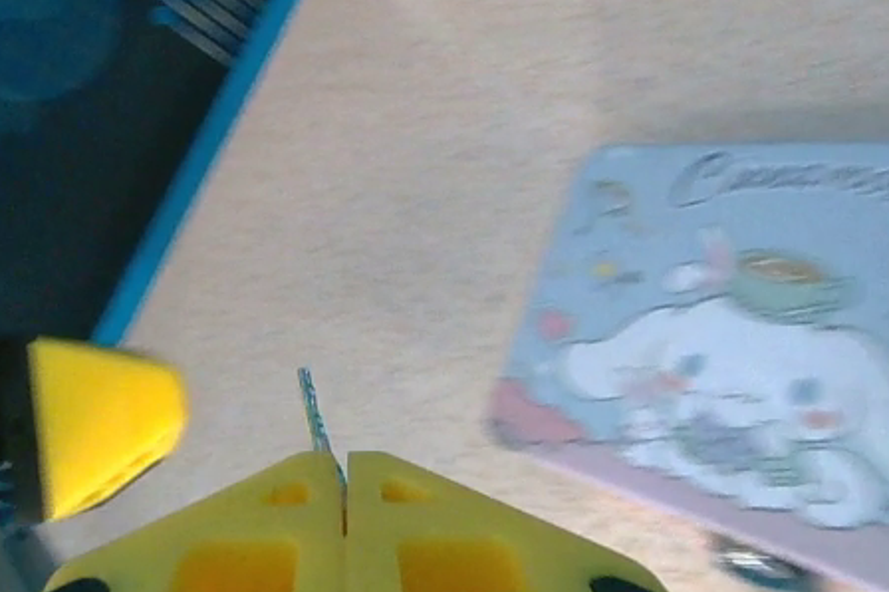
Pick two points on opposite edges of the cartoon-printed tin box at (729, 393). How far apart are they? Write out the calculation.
Real size ~ 12.9 cm
Opposite edges: (729, 148), (729, 533)
Size in pixels = 533 - 148 = 385 px
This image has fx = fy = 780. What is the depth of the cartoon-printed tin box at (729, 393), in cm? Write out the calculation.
Depth = focal length * real size / size in pixels = 780 * 12.9 / 385 = 26.1 cm
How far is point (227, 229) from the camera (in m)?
0.68
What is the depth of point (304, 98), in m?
0.69
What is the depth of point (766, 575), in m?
0.27
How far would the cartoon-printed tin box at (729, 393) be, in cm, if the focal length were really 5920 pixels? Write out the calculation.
Depth = focal length * real size / size in pixels = 5920 * 12.9 / 385 = 198.4 cm
